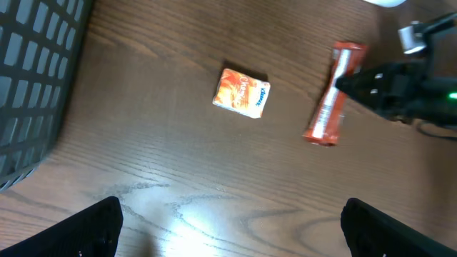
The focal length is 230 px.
the move, not forward, that aims the claw at the white barcode at (345, 56)?
Answer:
19.0 cm to the right / 1.3 cm up
In the direction the gripper is pointing, how far off is the white barcode at (345, 56)?
Answer:
about 32.4 cm
